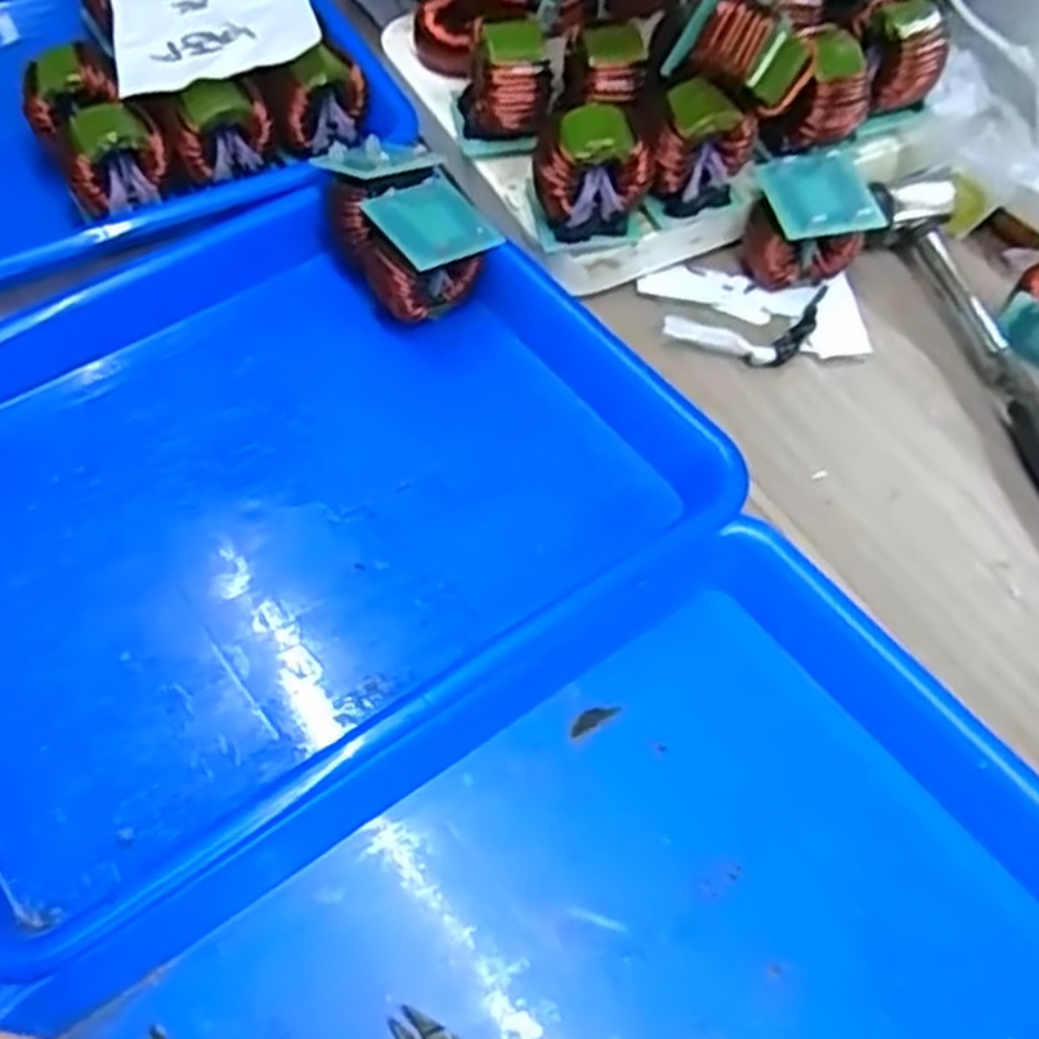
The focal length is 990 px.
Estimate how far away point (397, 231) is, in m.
0.420
